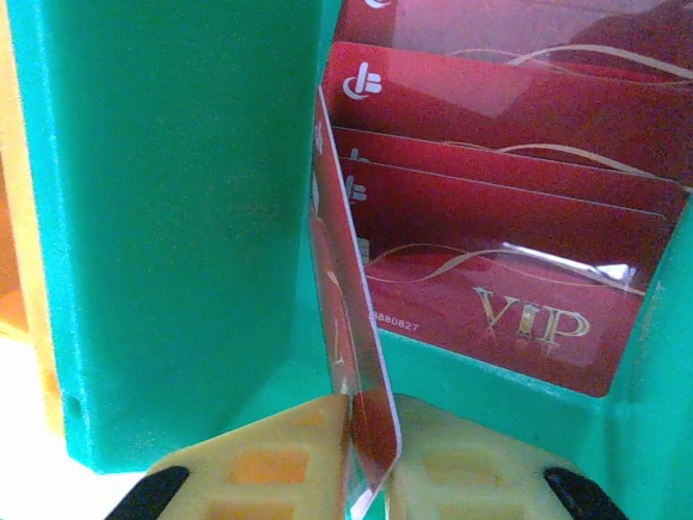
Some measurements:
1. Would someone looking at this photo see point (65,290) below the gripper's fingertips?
no
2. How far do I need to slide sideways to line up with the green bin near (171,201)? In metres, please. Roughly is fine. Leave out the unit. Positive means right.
-0.04
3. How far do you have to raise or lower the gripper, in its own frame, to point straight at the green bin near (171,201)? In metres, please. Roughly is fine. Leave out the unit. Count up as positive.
0.04
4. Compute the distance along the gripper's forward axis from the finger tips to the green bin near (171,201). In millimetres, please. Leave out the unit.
22
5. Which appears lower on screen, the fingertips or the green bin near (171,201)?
the fingertips
